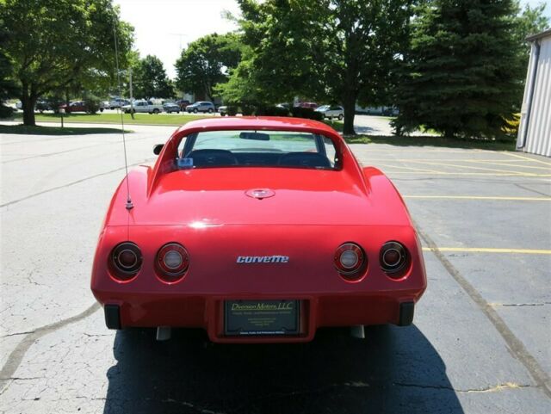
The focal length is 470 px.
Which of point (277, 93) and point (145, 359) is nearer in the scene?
point (145, 359)

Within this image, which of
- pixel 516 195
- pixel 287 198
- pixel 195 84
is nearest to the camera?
pixel 287 198

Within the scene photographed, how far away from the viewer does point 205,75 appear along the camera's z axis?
7531 centimetres

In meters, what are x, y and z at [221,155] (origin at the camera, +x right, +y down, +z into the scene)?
(-0.42, -0.40, 3.69)

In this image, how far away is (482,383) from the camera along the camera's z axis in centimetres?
278

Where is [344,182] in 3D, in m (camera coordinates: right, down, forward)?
(0.48, -0.17, 3.26)

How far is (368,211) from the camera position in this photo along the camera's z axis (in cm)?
270

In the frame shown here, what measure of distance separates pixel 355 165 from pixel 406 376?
4.87 ft

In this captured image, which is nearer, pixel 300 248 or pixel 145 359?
pixel 300 248

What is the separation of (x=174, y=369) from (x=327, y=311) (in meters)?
1.07

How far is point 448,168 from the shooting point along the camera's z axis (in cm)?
1223

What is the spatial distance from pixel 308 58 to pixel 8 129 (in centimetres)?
1608

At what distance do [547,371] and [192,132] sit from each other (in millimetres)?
2928

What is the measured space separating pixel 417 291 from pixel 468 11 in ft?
67.2

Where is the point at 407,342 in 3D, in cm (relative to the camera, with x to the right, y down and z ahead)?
(91, 94, 325)

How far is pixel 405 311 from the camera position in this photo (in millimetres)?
2477

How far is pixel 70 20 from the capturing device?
26141mm

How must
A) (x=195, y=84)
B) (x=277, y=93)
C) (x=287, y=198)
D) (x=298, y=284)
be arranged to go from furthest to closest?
(x=195, y=84) > (x=277, y=93) > (x=287, y=198) > (x=298, y=284)

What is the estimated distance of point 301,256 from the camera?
239 centimetres

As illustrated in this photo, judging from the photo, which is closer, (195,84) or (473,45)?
(473,45)

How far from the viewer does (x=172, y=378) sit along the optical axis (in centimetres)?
277

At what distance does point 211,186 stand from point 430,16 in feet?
67.7

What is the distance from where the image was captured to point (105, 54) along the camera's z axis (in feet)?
91.1
